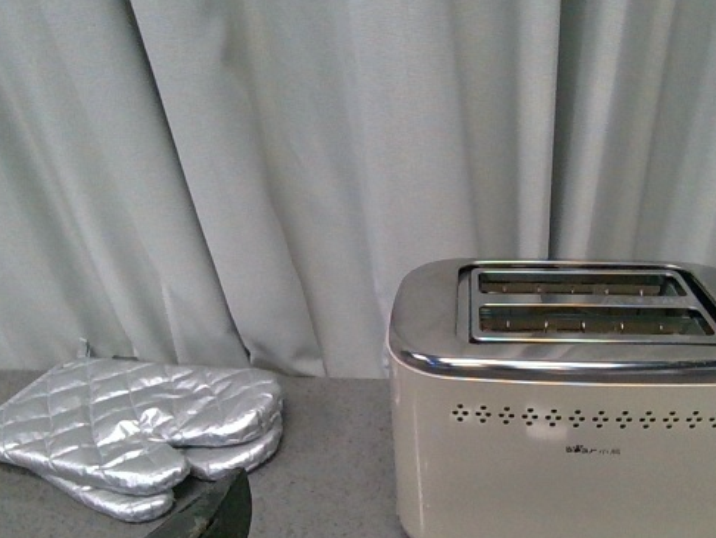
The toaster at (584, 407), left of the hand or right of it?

Right, as far as I can tell.

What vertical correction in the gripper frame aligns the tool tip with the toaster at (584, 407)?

Move 4.8 inches down.

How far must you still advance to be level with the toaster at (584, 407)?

7.6 inches ahead.

